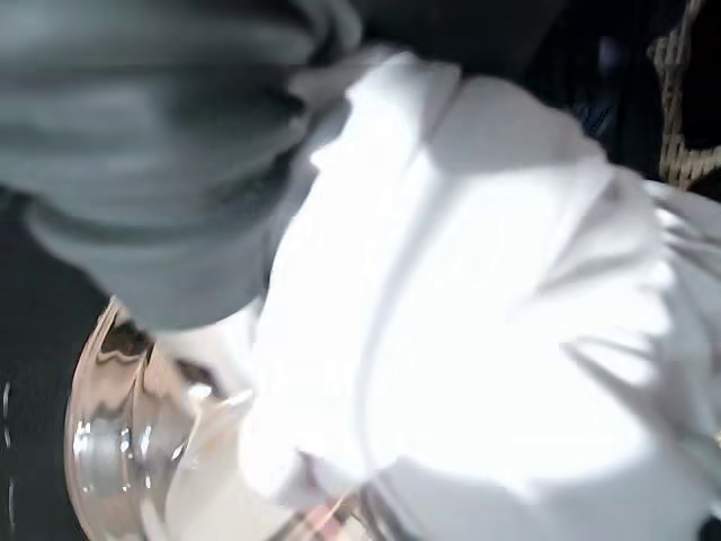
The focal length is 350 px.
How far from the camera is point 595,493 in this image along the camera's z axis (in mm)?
67

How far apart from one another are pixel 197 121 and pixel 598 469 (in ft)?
0.33

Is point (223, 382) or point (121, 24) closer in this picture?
point (121, 24)

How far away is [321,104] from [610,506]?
9.3 cm

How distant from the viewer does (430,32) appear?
76 millimetres

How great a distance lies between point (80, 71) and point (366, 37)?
53mm

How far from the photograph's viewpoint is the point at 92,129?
6.8 centimetres

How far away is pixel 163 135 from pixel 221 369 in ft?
0.18

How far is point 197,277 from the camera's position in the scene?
3.59 inches

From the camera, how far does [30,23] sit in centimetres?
4.9

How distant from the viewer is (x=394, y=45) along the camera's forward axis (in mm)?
76

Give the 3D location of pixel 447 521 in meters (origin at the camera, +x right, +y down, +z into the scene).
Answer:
(0.022, 0.050, 0.077)

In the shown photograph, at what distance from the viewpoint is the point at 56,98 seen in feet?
0.21

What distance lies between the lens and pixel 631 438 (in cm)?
6.4

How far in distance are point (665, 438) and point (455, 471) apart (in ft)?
0.13

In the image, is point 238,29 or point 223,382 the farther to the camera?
point 223,382

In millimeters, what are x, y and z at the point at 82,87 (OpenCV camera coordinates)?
(-46, -35, 63)

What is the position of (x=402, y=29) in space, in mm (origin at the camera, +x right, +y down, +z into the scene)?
(12, -54, 74)

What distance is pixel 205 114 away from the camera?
7.0cm

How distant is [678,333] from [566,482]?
46mm
